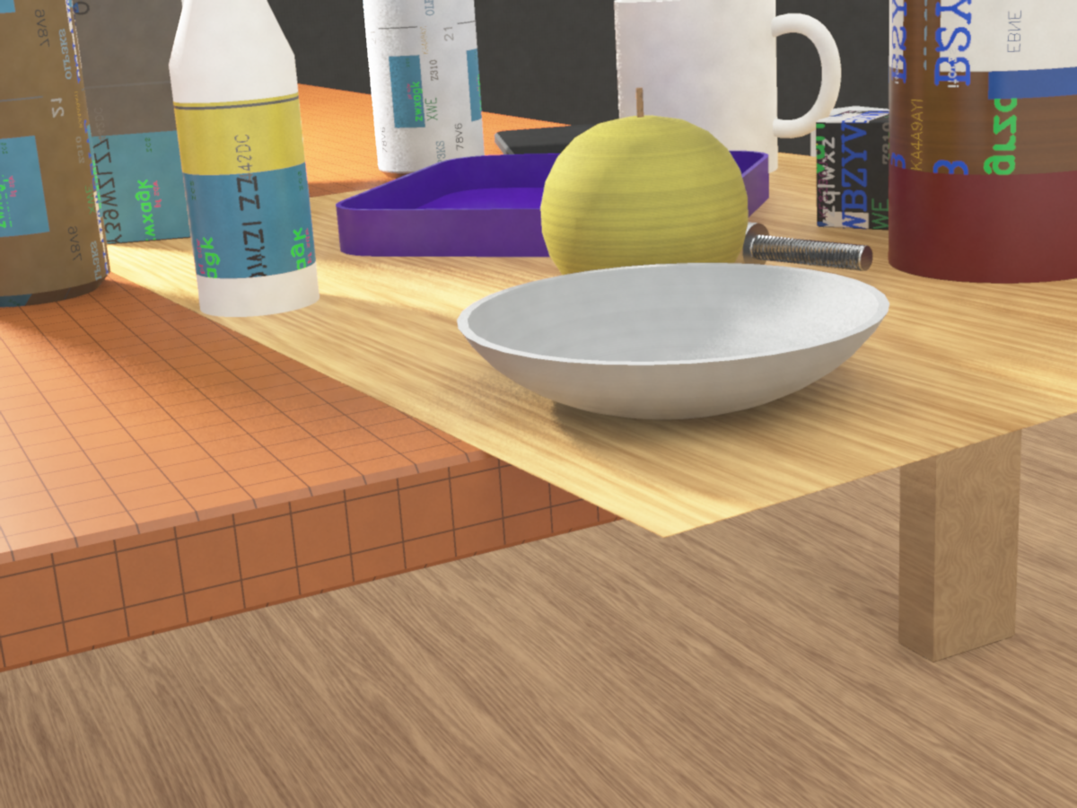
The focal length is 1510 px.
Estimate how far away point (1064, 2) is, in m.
0.523
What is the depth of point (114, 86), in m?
0.731
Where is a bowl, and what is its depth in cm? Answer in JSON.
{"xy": [673, 330], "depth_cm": 48.5}
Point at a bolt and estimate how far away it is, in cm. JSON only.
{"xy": [801, 251], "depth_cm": 57.9}
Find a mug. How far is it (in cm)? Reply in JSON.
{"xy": [717, 67], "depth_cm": 81.1}
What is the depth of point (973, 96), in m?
0.538
